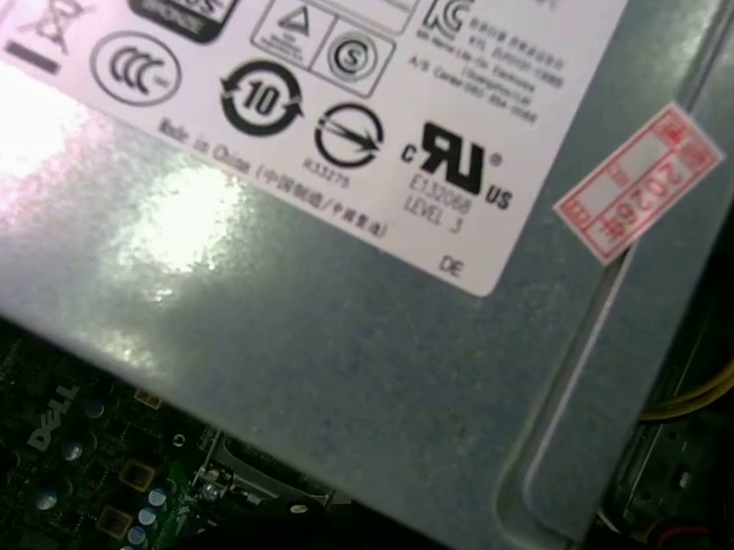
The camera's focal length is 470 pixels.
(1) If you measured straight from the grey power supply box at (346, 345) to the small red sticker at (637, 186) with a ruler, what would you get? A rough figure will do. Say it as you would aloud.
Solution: Three centimetres.
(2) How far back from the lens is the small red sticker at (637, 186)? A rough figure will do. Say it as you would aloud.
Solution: Four centimetres.
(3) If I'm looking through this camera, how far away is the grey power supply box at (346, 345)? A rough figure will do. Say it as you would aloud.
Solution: Four centimetres.
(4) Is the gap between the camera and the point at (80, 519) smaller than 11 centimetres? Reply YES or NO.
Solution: NO.
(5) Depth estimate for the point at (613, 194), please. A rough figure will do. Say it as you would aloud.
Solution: Four centimetres.
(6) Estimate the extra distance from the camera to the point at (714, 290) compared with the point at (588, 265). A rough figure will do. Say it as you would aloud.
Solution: Fifteen centimetres.
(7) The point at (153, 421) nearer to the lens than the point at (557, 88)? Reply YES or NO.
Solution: NO.
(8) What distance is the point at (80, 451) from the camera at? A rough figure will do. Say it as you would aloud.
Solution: Seventeen centimetres.
